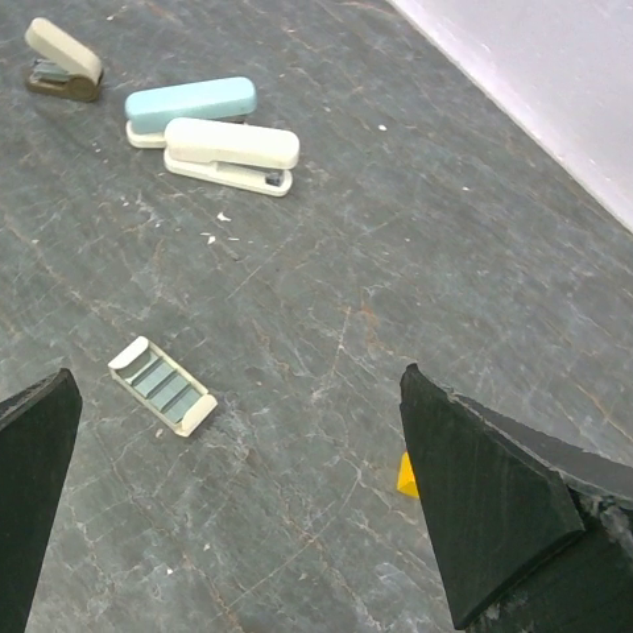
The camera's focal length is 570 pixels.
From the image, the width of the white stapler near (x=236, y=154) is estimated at 4.7 centimeters.
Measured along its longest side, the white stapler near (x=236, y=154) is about 10.1 centimeters.
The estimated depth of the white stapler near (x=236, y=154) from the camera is 44.0 centimeters.
